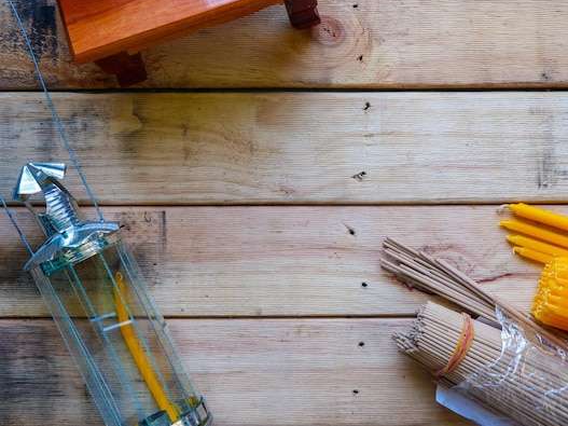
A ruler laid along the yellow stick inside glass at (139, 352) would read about 11 cm.
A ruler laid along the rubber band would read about 4 cm.
